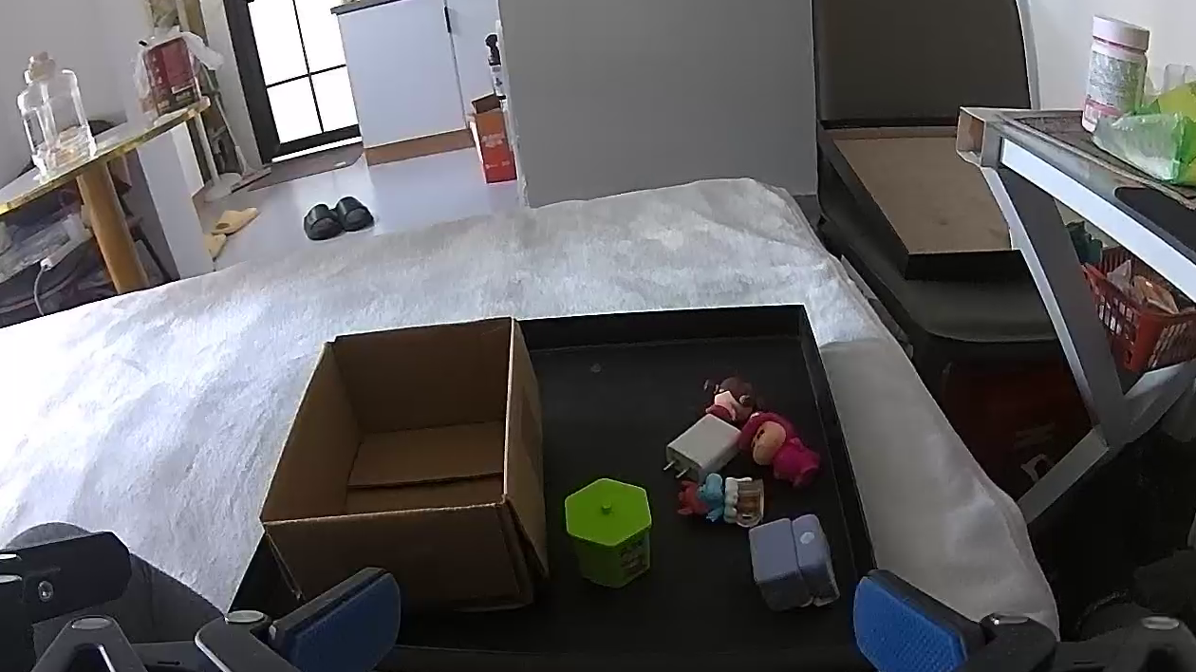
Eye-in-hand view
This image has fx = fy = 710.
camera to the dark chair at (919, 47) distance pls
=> 89.5 centimeters
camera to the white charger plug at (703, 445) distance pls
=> 49.2 centimeters
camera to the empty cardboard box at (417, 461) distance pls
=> 51.8 centimeters
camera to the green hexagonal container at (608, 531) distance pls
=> 40.2 centimeters
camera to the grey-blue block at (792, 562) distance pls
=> 38.0 centimeters
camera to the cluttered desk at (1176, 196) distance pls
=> 30.4 centimeters
